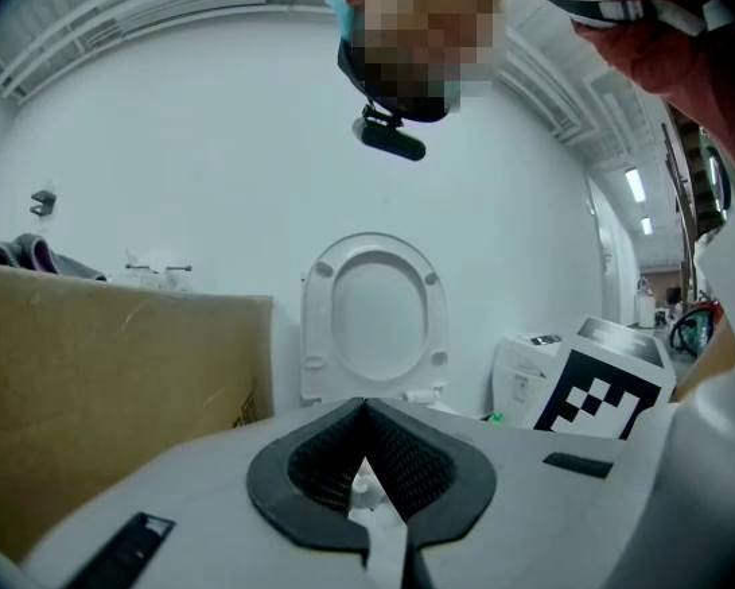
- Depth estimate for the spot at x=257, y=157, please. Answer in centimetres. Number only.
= 57.4
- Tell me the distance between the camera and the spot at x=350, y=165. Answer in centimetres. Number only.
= 67.7
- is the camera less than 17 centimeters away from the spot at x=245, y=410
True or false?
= False
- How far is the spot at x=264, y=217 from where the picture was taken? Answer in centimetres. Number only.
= 58.4
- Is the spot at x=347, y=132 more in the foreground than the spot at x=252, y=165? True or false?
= False
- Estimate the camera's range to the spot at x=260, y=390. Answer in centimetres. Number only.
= 41.6
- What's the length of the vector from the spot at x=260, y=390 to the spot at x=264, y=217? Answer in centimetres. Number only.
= 51.0
